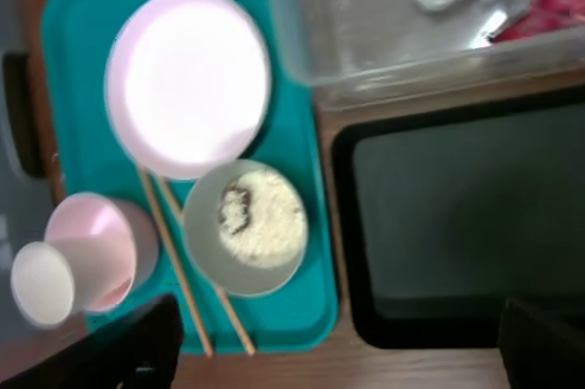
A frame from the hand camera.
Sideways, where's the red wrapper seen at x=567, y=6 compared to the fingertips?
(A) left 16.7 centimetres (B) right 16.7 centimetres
B
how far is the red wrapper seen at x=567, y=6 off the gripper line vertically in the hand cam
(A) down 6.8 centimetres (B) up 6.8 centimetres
B
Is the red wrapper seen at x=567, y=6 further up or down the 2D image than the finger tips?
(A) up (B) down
A
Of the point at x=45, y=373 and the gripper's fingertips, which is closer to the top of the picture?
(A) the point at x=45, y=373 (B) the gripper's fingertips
B
